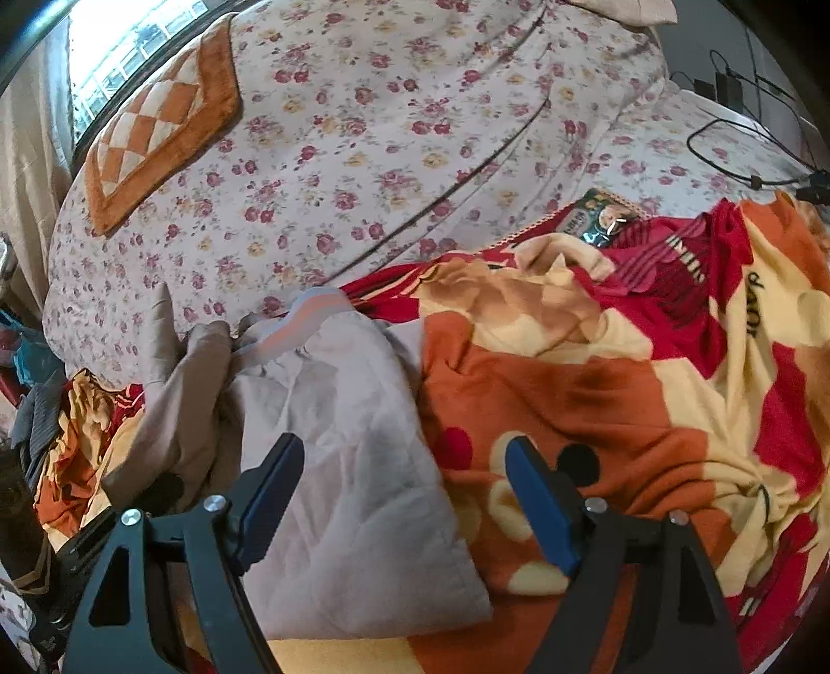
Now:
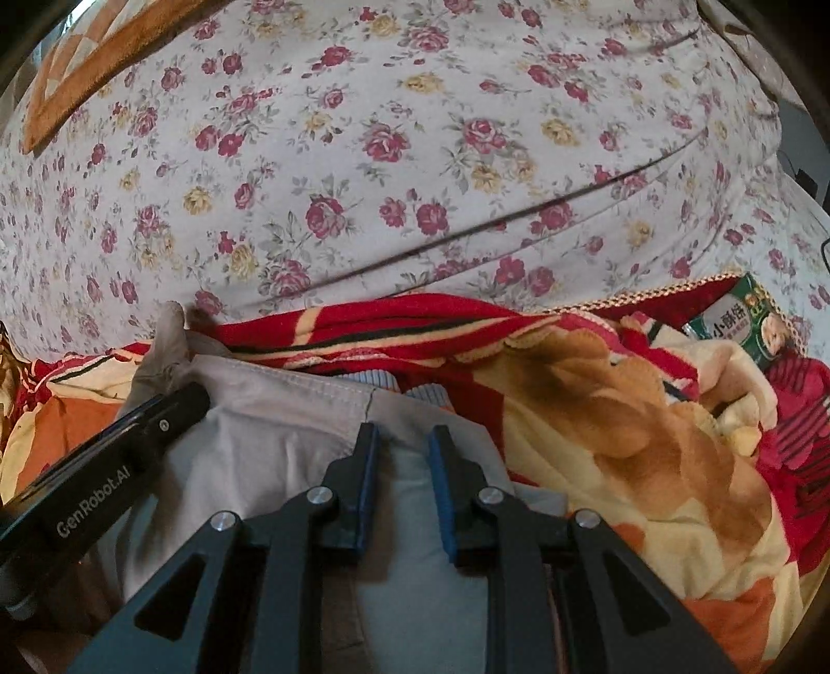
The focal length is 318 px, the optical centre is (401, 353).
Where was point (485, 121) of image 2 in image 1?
[392, 172]
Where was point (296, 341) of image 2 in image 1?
hidden
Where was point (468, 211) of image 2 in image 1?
[392, 222]
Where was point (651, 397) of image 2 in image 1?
[482, 273]
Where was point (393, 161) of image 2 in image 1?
[351, 208]
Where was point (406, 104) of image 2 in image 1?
[350, 176]
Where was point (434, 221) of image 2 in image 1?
[377, 232]
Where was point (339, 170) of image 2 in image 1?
[327, 219]
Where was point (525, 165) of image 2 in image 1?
[417, 188]
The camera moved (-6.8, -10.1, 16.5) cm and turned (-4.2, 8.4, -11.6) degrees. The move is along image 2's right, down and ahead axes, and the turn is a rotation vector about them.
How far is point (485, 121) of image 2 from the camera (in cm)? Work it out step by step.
Same point in image 1: (392, 172)
Lens distortion: too large to triangulate
Depth ≈ 16.2 cm
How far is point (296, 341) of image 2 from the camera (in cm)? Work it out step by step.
Same point in image 1: hidden, so can't triangulate
Depth ≈ 20.6 cm
